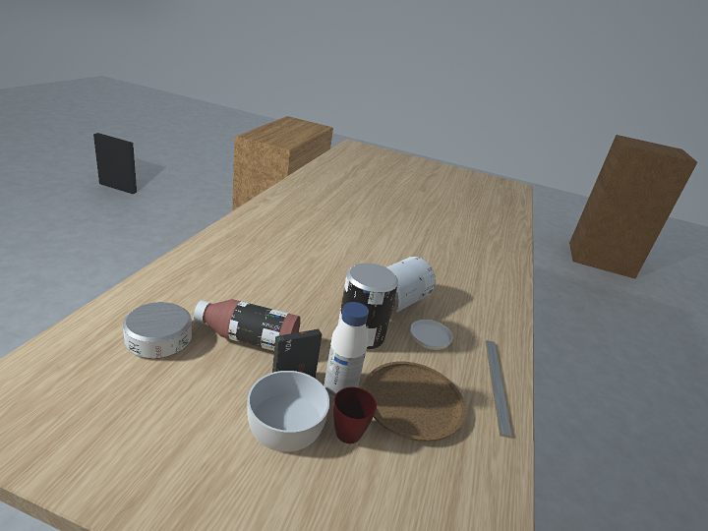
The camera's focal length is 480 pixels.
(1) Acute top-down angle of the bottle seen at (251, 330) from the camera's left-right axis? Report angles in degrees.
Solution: 12
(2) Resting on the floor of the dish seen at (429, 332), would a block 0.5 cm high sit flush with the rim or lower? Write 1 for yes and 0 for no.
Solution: 1
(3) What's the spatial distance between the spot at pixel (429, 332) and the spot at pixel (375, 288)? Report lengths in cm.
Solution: 16.3
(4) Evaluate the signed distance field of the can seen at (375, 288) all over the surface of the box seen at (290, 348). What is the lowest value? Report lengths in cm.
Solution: 7.6
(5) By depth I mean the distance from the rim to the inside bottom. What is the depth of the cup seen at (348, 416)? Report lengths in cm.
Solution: 4.2
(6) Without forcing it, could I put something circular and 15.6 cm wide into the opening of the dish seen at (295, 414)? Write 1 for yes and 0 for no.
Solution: 0
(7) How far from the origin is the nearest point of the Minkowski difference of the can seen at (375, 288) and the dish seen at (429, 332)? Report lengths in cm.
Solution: 4.2
